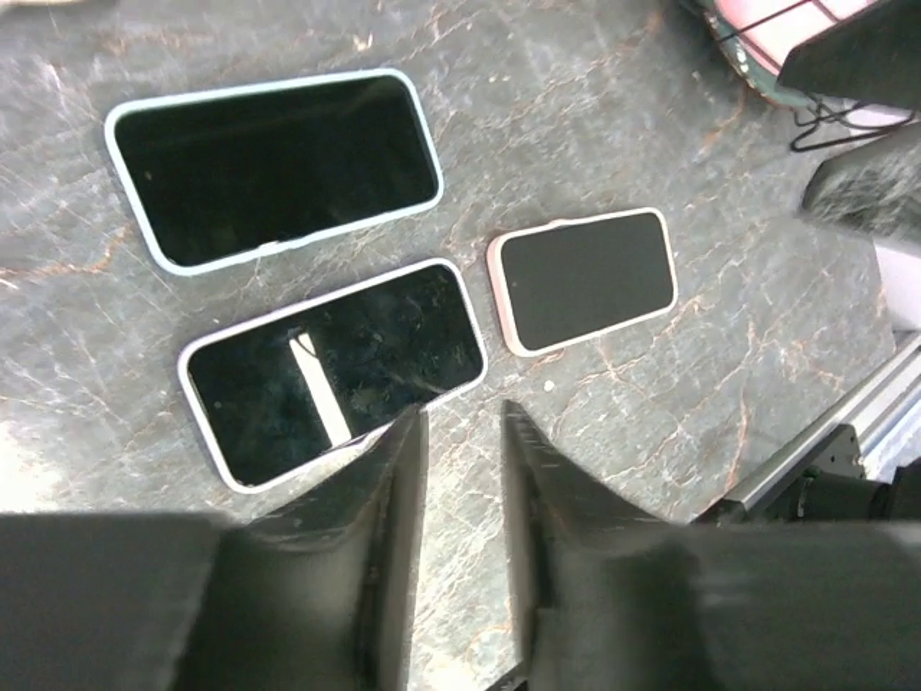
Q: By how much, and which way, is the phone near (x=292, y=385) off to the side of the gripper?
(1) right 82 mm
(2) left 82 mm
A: 2
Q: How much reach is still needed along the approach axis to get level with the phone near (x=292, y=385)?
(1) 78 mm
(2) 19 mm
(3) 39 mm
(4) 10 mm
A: 1
